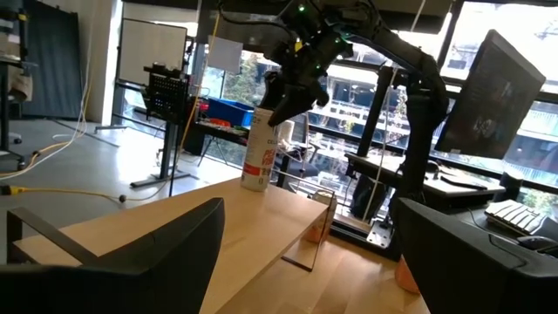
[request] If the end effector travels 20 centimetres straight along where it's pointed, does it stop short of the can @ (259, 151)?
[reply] yes
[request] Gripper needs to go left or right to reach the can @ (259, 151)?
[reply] left
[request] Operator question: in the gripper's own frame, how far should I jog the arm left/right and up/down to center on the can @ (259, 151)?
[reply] left by 5.2 centimetres, then down by 10.5 centimetres
